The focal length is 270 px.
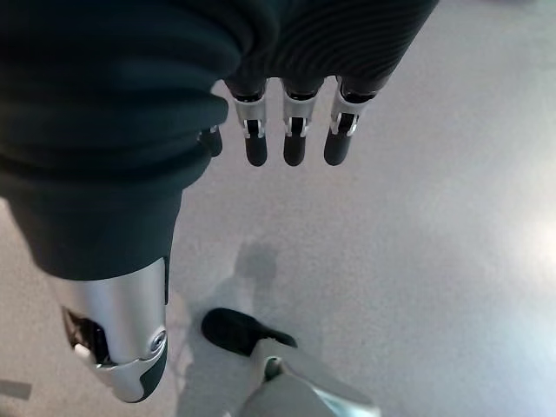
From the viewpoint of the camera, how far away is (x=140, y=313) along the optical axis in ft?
0.325

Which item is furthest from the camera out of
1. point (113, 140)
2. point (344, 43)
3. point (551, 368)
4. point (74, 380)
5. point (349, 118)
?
point (551, 368)

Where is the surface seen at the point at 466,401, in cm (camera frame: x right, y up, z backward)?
(42.9, -38.4, -58.3)

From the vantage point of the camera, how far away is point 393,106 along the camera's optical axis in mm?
717

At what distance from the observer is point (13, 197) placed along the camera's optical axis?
0.064m

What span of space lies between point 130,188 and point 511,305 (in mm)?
856

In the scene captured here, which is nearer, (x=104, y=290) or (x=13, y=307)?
(x=104, y=290)

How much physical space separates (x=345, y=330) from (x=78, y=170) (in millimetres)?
611

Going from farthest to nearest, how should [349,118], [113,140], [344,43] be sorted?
1. [349,118]
2. [344,43]
3. [113,140]

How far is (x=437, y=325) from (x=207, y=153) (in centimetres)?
70.3

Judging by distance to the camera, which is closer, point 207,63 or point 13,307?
point 207,63

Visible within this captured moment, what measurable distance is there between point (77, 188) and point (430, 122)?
0.848 meters

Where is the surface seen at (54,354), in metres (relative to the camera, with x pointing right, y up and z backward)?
(-0.393, -0.247, -0.509)

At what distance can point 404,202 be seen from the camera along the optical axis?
661mm

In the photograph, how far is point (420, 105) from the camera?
72.7cm

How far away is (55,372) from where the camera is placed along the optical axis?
504 millimetres

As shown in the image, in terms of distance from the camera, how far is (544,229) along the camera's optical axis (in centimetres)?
69.0

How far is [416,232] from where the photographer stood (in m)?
0.648

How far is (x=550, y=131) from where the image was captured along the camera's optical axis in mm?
759

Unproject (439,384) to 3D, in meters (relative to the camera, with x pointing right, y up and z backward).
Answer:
(0.367, -0.344, -0.583)

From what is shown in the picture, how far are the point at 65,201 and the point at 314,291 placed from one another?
57.0 cm

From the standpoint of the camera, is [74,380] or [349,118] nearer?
[349,118]

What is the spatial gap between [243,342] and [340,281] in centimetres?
24.4
